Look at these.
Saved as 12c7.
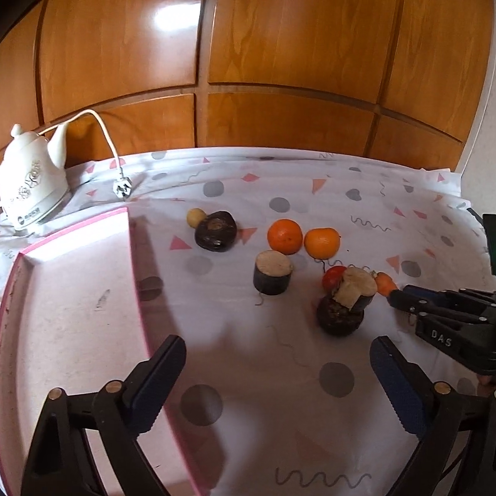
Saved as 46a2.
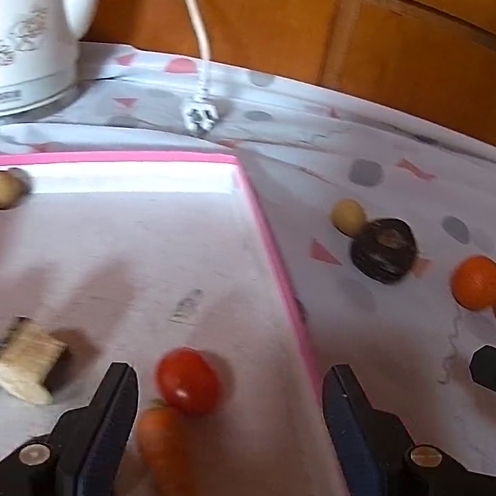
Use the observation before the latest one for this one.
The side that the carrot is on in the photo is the right.
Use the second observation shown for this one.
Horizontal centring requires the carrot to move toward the right.
